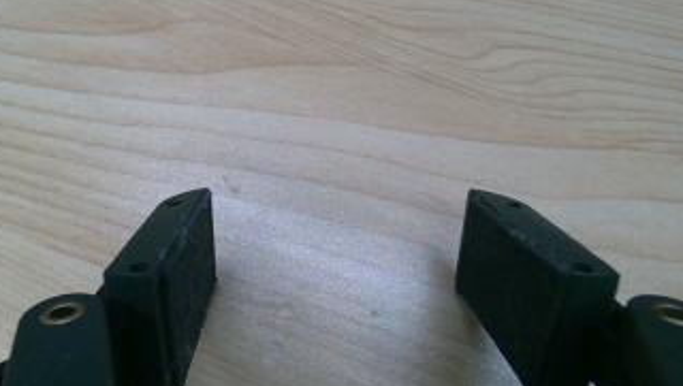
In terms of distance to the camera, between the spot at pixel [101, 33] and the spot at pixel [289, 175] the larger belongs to the spot at pixel [101, 33].
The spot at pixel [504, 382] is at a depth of 10 cm.
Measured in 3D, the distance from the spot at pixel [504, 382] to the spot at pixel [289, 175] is 7 cm.
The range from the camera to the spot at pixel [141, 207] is 11 cm.
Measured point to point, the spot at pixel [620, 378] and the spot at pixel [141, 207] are 10 cm apart.
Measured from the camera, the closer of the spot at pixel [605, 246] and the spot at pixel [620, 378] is the spot at pixel [620, 378].
